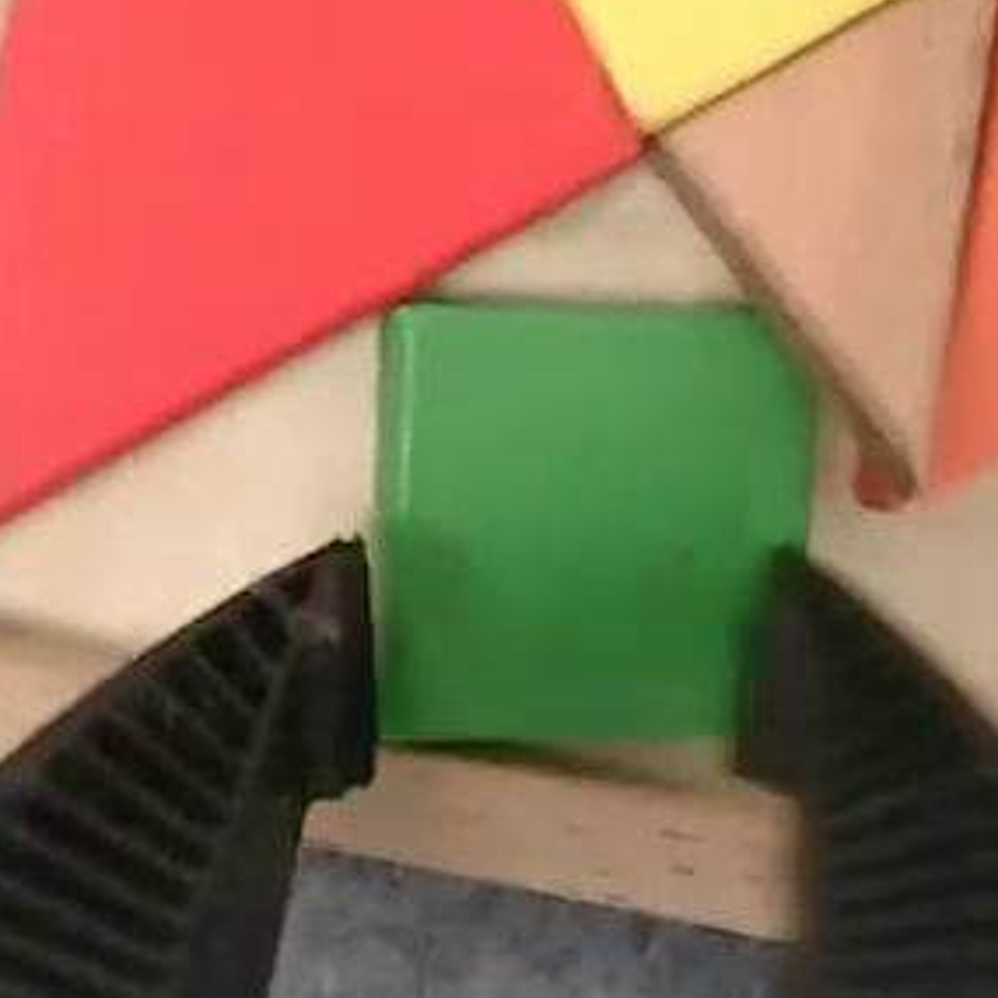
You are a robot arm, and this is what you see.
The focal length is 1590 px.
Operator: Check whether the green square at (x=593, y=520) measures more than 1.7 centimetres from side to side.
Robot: yes
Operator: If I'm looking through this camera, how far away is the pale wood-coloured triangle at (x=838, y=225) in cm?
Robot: 13.1
